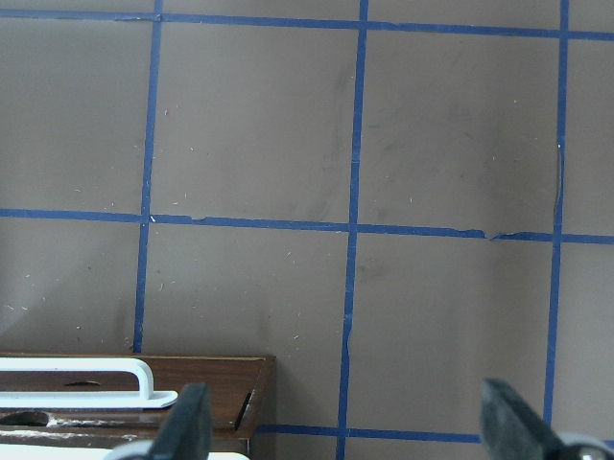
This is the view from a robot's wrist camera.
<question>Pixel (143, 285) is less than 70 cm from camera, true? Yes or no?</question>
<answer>Yes</answer>
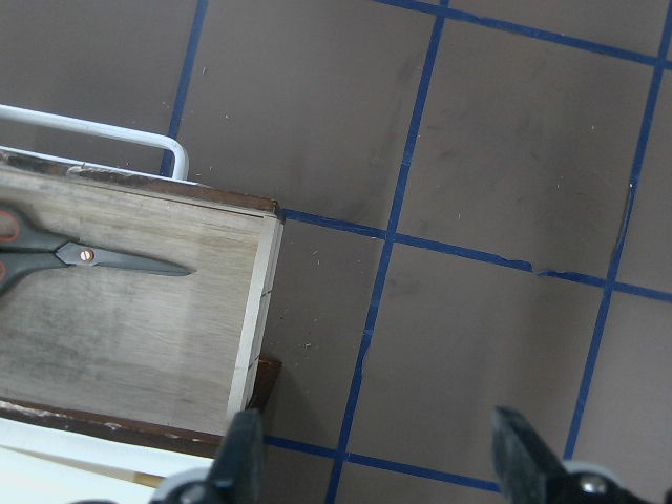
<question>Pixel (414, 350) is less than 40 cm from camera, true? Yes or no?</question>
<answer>No</answer>
